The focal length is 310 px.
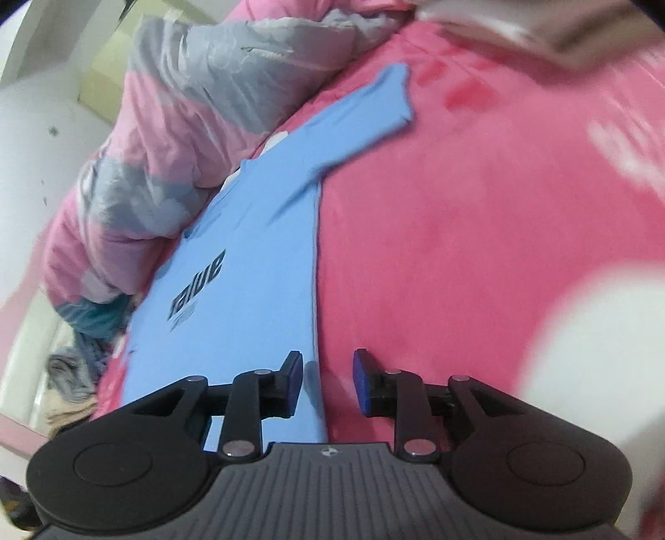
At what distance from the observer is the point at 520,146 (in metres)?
0.148

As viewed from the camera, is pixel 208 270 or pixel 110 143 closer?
pixel 208 270

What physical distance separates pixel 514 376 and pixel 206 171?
60.8 cm

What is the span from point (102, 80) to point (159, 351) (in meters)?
2.346

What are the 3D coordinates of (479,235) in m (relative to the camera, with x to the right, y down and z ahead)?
(0.075, -0.024, 0.142)

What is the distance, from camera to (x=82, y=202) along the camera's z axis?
502 millimetres

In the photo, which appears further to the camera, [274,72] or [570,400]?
[274,72]

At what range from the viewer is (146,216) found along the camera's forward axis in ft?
1.744

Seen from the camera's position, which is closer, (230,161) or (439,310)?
(439,310)

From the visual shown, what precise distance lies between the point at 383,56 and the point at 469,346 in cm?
47.2

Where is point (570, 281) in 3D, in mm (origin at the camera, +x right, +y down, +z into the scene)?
(97, 0, 98)

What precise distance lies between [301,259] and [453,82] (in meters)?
0.226

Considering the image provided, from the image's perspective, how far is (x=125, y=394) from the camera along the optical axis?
436 mm

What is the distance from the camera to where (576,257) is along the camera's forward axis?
0.100m

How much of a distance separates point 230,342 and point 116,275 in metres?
0.545

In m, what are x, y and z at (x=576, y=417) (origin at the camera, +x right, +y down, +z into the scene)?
(0.085, 0.047, 0.073)

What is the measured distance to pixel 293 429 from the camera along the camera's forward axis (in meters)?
0.140

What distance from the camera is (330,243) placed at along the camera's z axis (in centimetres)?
22.6

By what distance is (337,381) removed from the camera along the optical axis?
0.155m

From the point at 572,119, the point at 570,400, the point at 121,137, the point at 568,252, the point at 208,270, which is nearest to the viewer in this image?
the point at 570,400

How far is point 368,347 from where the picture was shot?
156 mm

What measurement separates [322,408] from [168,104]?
0.583 m

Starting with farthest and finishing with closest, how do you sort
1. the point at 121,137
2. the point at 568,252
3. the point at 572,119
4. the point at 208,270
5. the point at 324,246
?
the point at 121,137
the point at 208,270
the point at 324,246
the point at 572,119
the point at 568,252
